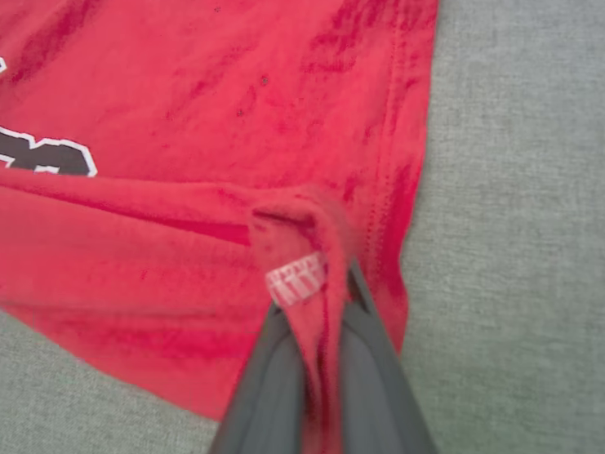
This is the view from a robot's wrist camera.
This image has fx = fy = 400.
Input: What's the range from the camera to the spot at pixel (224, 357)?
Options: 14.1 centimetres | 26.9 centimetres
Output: 14.1 centimetres
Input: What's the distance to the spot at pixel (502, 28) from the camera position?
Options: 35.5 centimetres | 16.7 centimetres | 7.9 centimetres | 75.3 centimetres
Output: 16.7 centimetres
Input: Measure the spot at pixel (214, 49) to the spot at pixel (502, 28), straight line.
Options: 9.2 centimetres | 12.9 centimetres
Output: 12.9 centimetres
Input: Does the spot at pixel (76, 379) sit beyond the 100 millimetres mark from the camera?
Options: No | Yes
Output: Yes
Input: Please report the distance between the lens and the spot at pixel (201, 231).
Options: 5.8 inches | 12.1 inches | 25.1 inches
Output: 5.8 inches
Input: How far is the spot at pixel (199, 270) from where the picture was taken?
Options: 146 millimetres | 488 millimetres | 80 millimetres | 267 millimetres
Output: 146 millimetres
